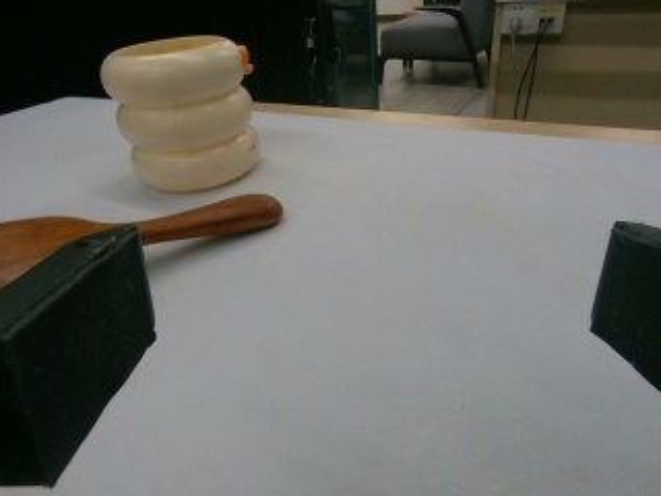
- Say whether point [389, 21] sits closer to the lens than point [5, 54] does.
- no
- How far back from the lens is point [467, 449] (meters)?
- ~0.148 m
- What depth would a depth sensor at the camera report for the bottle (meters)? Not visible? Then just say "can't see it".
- can't see it
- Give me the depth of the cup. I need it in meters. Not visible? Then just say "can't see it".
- ~0.316 m
